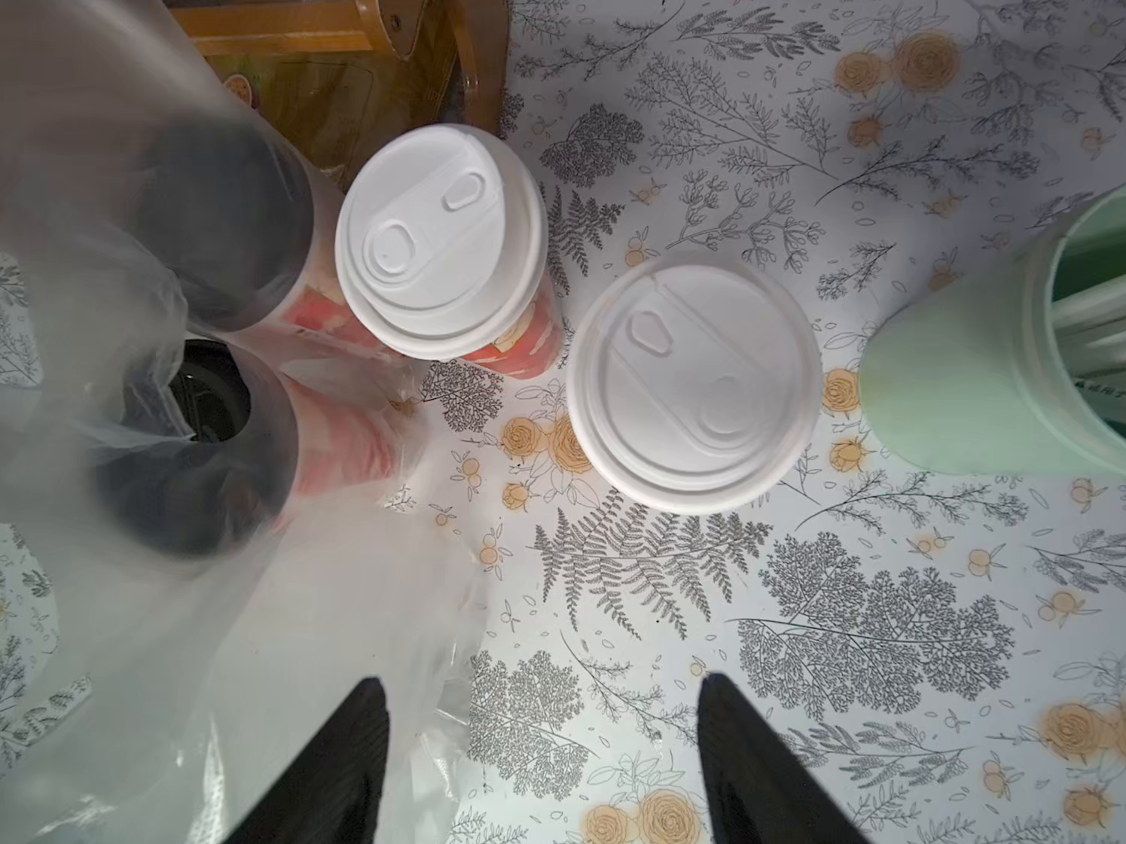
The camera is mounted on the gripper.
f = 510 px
[request] Which word wrongly describes where the pale green cup at 974,401 is relative to the white cup lid at 692,398, right or left?
[reply] left
[request] If the photo were rotated 180 degrees, would the white cup lid at 692,398 be to the right or left of the pale green cup at 974,401?
[reply] right
